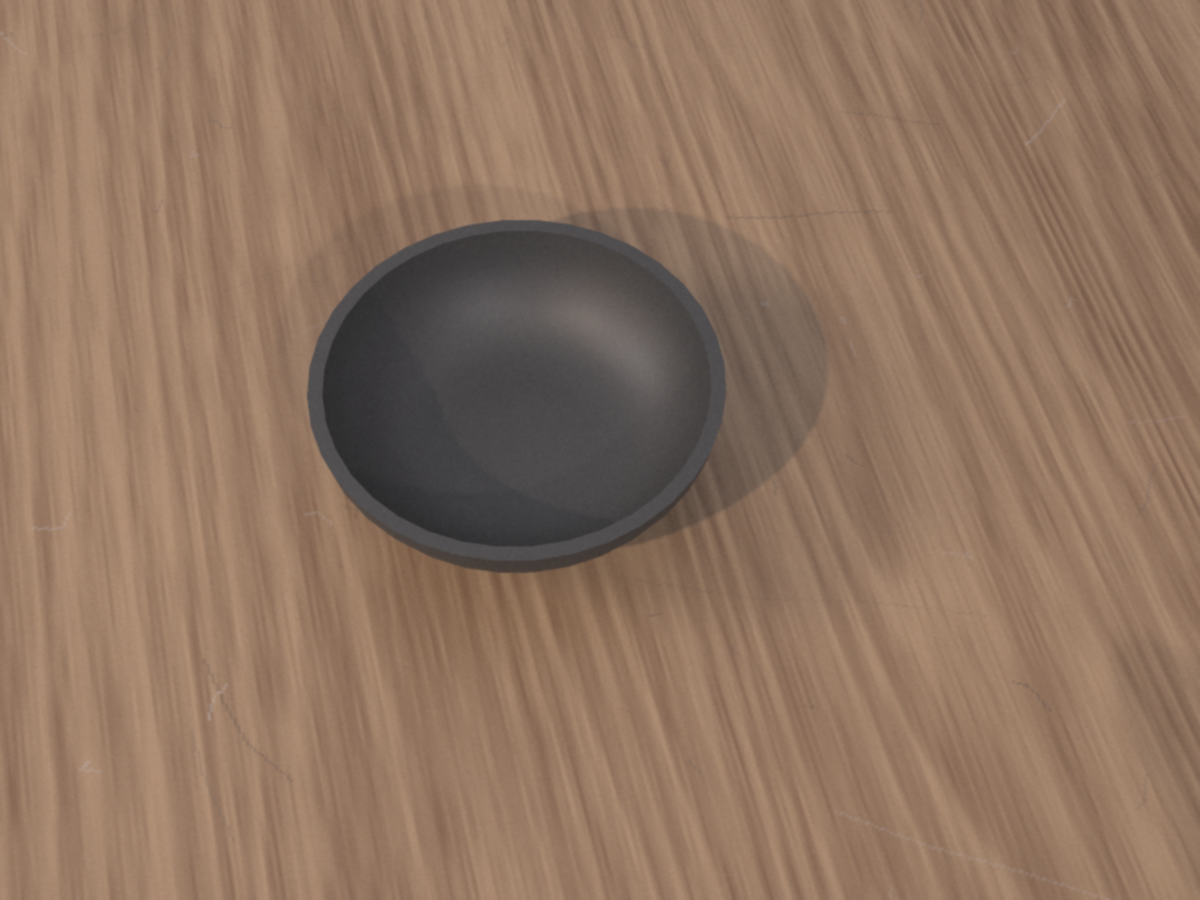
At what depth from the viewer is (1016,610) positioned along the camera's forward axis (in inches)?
14.47

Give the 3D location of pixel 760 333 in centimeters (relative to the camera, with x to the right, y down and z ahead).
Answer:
(3.5, -2.5, 40.5)

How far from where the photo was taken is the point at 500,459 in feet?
1.252

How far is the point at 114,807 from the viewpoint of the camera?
34.4 centimetres

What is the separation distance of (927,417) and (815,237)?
0.175 feet

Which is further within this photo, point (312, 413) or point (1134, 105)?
point (1134, 105)

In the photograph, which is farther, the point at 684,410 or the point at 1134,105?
the point at 1134,105

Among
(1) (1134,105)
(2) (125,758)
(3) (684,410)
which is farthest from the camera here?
(1) (1134,105)

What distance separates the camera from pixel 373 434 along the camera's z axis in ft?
1.244

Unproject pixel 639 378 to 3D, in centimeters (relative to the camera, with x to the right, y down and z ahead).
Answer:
(0.8, -1.5, 38.9)

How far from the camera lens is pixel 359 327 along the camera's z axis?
0.381 m

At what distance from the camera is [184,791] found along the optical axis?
34.5cm

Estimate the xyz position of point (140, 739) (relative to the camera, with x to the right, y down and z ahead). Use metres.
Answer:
(-0.087, 0.055, 0.351)

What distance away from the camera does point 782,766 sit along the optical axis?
349mm

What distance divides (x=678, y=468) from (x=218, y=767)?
0.105 meters

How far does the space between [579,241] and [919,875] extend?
0.145m

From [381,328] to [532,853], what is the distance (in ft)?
0.375

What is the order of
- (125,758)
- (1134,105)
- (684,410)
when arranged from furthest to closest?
(1134,105) > (684,410) > (125,758)

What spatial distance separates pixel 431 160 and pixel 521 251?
53 millimetres

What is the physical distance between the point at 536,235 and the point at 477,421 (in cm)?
4.1

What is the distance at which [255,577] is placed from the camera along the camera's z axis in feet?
1.216

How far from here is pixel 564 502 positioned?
1.234 ft

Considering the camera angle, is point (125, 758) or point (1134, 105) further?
point (1134, 105)
